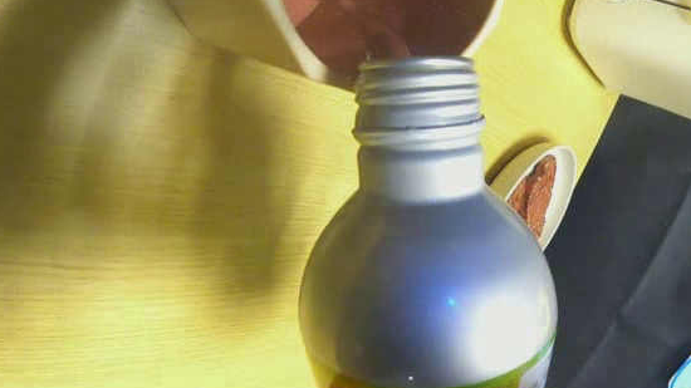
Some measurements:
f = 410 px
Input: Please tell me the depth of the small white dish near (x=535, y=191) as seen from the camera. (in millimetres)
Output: About 439 millimetres
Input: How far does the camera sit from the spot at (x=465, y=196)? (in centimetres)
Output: About 8.3 centimetres
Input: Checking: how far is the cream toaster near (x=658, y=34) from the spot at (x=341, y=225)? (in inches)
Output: About 14.2 inches
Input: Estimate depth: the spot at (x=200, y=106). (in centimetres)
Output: About 21.7 centimetres
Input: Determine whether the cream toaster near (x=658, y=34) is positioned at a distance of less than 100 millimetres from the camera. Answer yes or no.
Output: No
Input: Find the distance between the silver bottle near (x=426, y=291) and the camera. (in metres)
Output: About 0.075 metres
